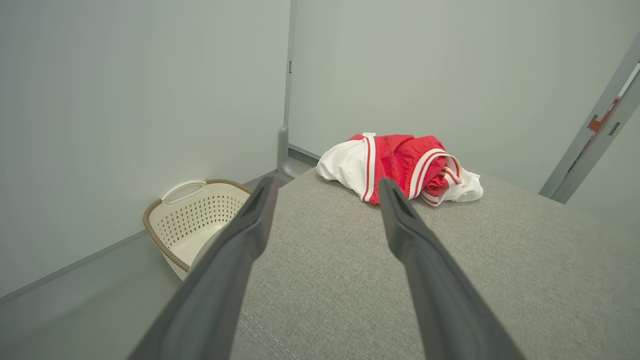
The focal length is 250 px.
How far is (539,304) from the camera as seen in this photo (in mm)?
235

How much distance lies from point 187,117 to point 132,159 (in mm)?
147

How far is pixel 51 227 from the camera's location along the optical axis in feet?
1.415

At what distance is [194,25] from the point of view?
1.646ft

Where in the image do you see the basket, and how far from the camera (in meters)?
(192, 219), 0.679 meters

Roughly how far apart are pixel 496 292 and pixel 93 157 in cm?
66.0

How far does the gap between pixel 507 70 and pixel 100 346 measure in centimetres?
113.9

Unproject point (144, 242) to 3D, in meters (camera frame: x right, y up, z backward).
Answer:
(-0.435, -0.173, -0.594)

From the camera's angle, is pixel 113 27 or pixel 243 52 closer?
pixel 113 27

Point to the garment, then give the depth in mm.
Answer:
[400,167], 357 mm

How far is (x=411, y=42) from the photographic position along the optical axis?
0.745m

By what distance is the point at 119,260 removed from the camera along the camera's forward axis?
0.561 m

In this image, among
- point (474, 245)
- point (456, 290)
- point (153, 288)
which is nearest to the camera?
point (456, 290)

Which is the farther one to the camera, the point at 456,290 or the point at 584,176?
the point at 584,176

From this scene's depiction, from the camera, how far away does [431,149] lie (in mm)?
357

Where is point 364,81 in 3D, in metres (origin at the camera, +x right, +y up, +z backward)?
(0.157, 0.323, -0.868)

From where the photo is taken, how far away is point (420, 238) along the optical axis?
78 millimetres

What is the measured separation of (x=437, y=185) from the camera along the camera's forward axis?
0.329 metres

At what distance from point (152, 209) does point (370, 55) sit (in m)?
0.787
